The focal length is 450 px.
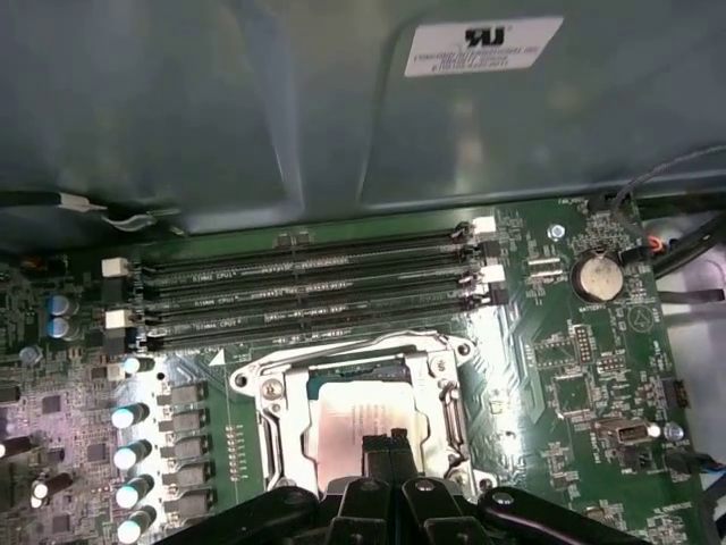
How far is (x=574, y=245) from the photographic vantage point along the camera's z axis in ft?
0.67

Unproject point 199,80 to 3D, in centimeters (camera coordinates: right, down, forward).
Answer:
(-3.4, -4.1, 9.4)

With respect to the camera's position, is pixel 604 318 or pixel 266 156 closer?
pixel 266 156

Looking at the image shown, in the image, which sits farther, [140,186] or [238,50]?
[140,186]

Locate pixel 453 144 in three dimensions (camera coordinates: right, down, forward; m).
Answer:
(0.029, -0.041, 0.140)

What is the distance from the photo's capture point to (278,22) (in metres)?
0.08

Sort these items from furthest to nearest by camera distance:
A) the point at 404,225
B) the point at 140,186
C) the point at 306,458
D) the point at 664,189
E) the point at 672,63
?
the point at 664,189, the point at 404,225, the point at 306,458, the point at 140,186, the point at 672,63

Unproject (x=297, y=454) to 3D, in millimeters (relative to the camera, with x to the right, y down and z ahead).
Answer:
(-25, 69, 175)

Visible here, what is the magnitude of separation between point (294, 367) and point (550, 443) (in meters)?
0.11

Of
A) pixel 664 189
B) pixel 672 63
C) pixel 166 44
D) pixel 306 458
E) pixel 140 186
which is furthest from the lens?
pixel 664 189

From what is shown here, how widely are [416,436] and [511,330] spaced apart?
0.202 ft

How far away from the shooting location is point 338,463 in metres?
0.17

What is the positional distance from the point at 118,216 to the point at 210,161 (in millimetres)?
57

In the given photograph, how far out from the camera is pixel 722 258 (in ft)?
0.75

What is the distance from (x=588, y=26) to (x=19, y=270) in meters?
0.21

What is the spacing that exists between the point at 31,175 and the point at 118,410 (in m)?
0.09

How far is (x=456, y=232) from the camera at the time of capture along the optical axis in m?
0.20

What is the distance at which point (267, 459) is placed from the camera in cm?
17.7

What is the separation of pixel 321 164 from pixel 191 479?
5.03 inches

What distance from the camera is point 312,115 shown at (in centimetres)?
11.3

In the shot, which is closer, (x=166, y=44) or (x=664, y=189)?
(x=166, y=44)

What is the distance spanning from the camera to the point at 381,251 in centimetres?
19.5

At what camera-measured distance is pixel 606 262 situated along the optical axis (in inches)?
7.84
